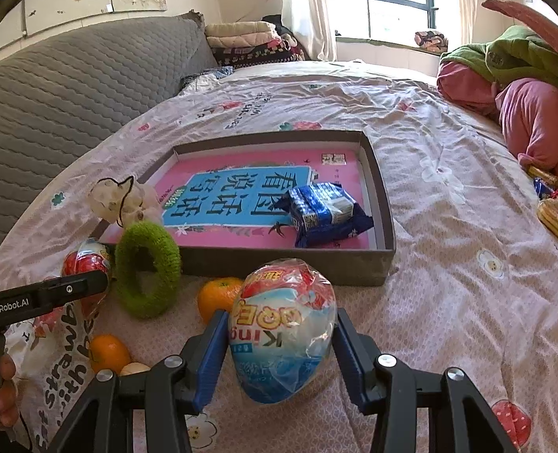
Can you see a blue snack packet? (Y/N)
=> Y
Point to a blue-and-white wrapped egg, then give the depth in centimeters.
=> (284, 331), 8.9 cm
